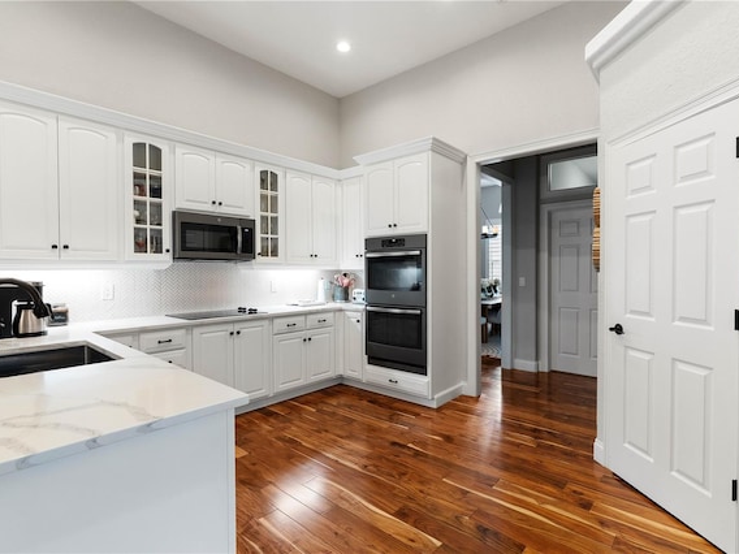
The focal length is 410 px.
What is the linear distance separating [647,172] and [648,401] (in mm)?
1261

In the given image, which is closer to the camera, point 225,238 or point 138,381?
point 138,381

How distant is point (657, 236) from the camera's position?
2.16 metres

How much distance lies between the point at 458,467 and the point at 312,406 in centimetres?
161

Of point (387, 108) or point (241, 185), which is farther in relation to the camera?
point (387, 108)

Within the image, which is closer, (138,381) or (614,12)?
(138,381)

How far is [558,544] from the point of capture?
186 cm

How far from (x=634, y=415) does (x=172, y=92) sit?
170 inches

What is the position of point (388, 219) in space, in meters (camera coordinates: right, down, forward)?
(0.19, -0.57, 3.96)

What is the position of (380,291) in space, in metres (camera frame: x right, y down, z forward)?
(0.11, 0.15, 4.04)

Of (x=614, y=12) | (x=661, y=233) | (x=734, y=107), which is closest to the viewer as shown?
(x=734, y=107)

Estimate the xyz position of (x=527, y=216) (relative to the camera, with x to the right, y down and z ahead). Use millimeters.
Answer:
(1960, -751, 5020)

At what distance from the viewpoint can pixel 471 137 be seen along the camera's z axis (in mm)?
3988

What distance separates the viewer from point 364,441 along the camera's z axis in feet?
9.82

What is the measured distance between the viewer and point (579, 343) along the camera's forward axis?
4.76 metres

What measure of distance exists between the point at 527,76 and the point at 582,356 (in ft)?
10.4

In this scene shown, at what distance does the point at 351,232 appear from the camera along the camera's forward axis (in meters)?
4.58

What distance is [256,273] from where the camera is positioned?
14.0 feet

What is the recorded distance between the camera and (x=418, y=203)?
3.73 metres

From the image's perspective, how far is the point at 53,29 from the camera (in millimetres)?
3011

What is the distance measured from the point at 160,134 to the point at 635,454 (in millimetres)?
3939

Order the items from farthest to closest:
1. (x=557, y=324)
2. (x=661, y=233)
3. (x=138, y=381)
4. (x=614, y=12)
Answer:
(x=557, y=324) → (x=614, y=12) → (x=661, y=233) → (x=138, y=381)

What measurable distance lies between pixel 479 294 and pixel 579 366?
5.88 ft
